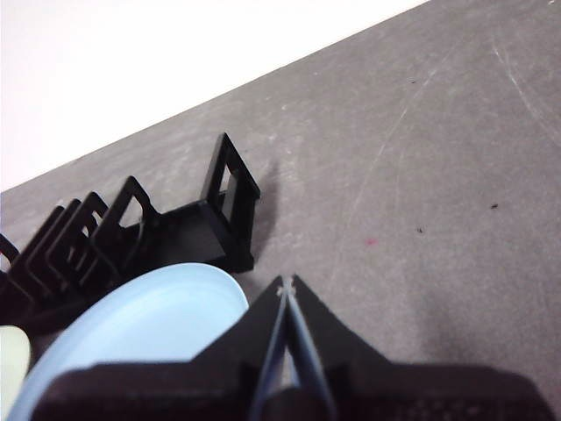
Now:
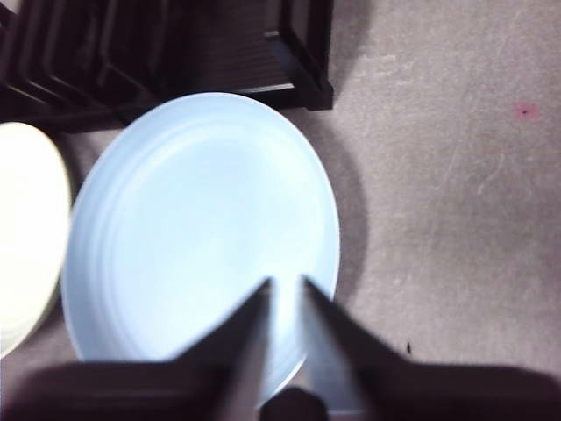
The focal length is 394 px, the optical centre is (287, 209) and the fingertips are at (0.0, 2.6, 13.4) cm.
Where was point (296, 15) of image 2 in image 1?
[224, 206]
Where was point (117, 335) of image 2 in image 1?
out of view
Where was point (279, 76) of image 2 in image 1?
[215, 251]
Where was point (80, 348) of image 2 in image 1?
out of view
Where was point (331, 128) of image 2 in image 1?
[252, 278]
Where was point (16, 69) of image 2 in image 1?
[23, 263]
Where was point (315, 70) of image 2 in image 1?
[237, 238]
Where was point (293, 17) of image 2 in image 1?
[222, 207]
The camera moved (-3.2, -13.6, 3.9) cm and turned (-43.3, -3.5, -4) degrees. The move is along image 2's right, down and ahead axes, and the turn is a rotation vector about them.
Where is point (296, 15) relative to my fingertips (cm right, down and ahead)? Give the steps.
In image 1: (224, 206)
Lens distortion: small
With the camera's turn undone = (224, 206) rotated by (43.3, 3.5, 4) degrees = (244, -172)
Shift in y = -172 - 15 = -187 px
Pixels from centre = -172 - 209 = -381 px
Depth = (focal length * move down - pixels from centre * move ahead) / shift = (394 * (-13.6) - (-381) * 3.9) / (-187) = (-5358.4 - (-1485.9)) / (-187) = -3872.5 / (-187) = 20.7 cm
Right of the camera = (x - centre x) * depth / focal length = (296 - 287) * 20.7 / 394 = 0.5 cm
Down from the camera = (y - centre y) * depth / focal length = (15 - 209) * 20.7 / 394 = -10.2 cm
From the fingertips = (right, down, depth) - fingertips = (0.5, -10.2, 20.7) - (0.0, 2.6, 13.4) = (0.5, -12.8, 7.3) cm
Between the fingers? no
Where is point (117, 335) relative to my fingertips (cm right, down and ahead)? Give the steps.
In image 1: out of view, so can't triangulate
Depth: about 26.7 cm
Right of the camera = (x - centre x) * depth / focal length = (117 - 287) * 26.7 / 394 = -11.5 cm
Down from the camera = (y - centre y) * depth / focal length = (335 - 209) * 26.7 / 394 = 8.5 cm
From the fingertips = (right, down, depth) - fingertips = (-11.5, 8.5, 26.7) - (0.0, 2.6, 13.4) = (-11.5, 5.9, 13.3) cm
Between the fingers? no
